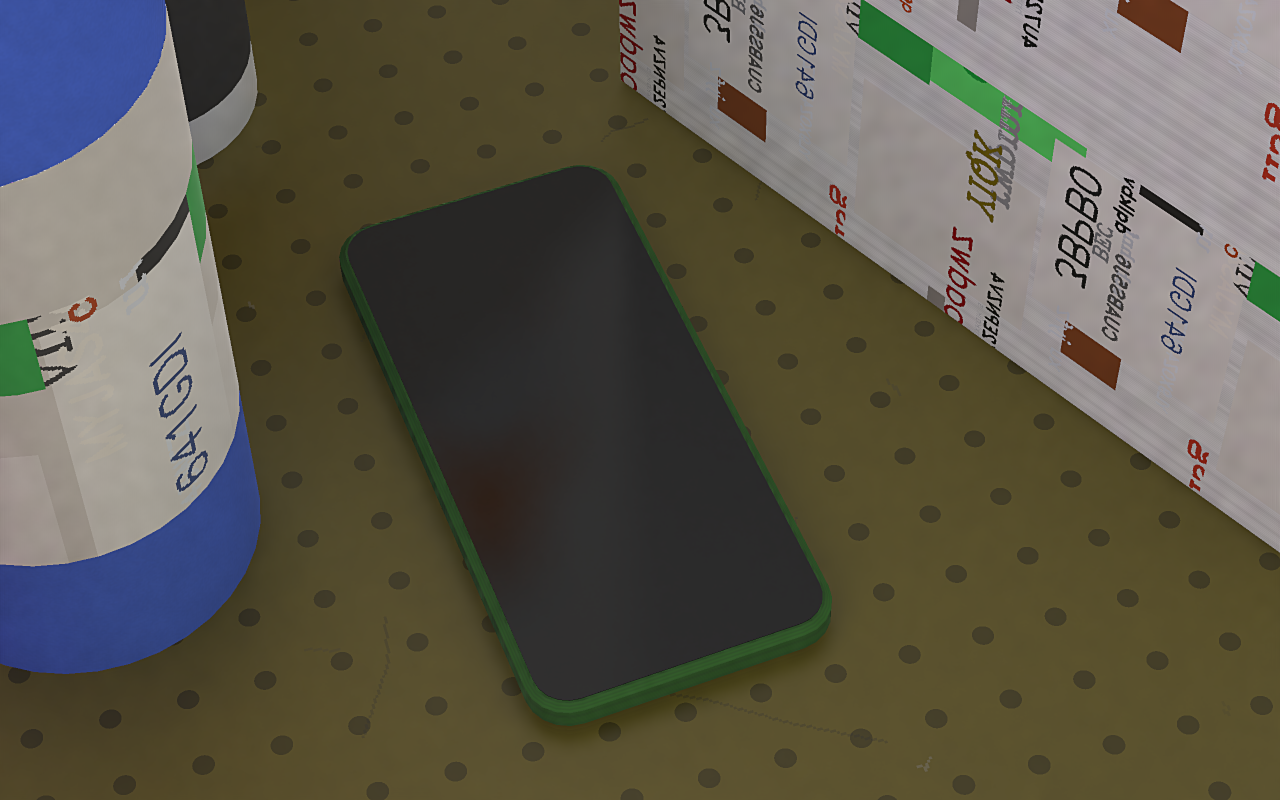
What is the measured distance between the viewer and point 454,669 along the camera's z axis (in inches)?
24.26

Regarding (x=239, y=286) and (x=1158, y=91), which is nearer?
(x=1158, y=91)

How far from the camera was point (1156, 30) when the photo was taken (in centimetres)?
55.9

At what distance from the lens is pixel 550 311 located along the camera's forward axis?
66.4 cm

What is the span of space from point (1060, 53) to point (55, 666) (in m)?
0.242

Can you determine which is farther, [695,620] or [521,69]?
[521,69]

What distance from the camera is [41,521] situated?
57.3cm

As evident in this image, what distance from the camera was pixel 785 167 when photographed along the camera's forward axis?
0.686 meters

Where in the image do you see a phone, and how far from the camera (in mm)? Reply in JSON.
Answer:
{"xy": [582, 446], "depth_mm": 641}

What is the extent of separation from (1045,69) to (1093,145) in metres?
0.018

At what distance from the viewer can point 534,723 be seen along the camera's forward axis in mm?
608

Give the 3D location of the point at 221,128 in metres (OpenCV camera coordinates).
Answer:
(-0.100, -0.065, 0.701)

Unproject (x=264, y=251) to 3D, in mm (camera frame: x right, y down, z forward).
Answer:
(-88, -35, 687)

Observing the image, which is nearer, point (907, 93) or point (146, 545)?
point (146, 545)

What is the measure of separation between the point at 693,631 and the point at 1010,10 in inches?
5.62

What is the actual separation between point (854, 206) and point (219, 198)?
0.150 meters

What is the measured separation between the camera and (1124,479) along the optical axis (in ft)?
2.115

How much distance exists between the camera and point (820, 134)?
2.188 feet
